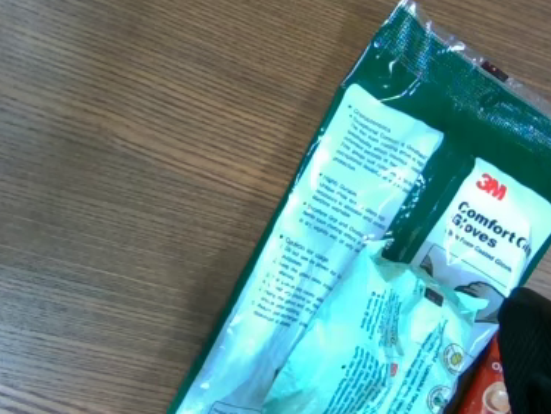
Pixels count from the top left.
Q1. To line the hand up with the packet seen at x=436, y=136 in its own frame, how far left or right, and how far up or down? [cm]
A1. right 9.0, then down 2.2

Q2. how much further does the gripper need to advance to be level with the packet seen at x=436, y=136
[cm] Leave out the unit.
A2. 13.7

